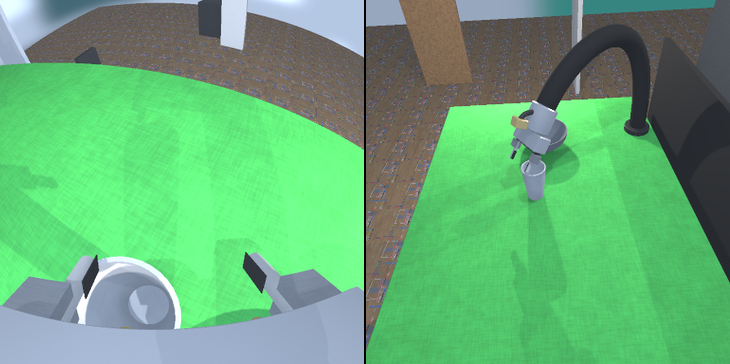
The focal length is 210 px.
Prompt: Can you tell how far the cup seen at column 129, row 297 is from the camera?
Response: 18.8 centimeters

Prompt: Which of the spot at pixel column 225, row 262 or the spot at pixel column 188, row 96 is the shorter distance from the camera?
Response: The spot at pixel column 225, row 262

Prompt: Please estimate how far the spot at pixel column 283, row 232 lies from the cup seen at column 129, row 297.
Response: 18.6 centimeters

Prompt: Which is nearer to the camera, would you say: the spot at pixel column 283, row 232 or the spot at pixel column 265, row 81?
Response: The spot at pixel column 283, row 232

